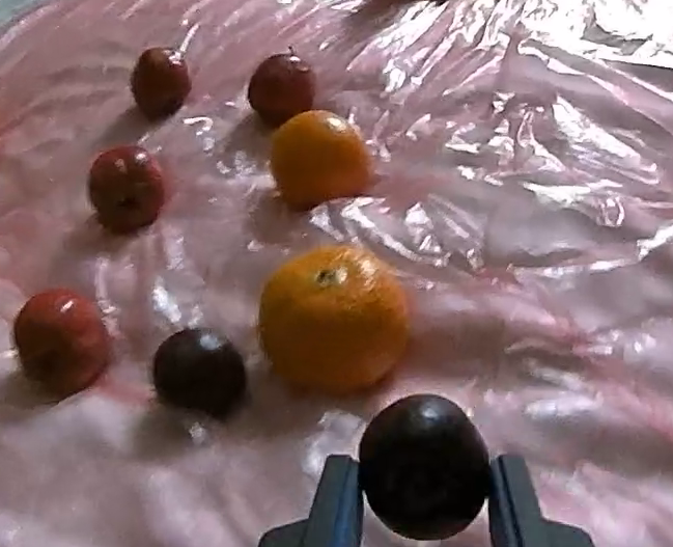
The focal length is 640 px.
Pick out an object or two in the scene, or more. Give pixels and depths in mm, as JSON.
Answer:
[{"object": "dark purple plum", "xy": [425, 466], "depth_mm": 112}]

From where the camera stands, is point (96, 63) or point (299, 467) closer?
point (299, 467)

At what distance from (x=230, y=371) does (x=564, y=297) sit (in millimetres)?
104

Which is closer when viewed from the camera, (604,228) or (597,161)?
(604,228)

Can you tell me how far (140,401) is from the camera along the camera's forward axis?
0.608 ft

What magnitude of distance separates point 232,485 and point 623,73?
24.6cm

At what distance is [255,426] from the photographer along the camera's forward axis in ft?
0.569

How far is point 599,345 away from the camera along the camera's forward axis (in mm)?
176

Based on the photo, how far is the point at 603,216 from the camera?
0.210 m

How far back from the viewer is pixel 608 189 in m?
0.220

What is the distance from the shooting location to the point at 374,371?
17.5cm

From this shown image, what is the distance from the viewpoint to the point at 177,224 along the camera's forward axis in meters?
0.246

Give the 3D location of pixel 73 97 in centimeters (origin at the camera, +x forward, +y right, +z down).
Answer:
(32.8, -14.9, -9.8)

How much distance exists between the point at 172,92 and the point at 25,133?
0.298 feet

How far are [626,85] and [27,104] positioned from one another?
0.321m

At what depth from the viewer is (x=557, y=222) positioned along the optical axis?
211mm

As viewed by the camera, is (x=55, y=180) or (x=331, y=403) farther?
(x=55, y=180)

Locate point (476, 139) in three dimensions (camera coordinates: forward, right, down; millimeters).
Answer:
(248, 55, -54)
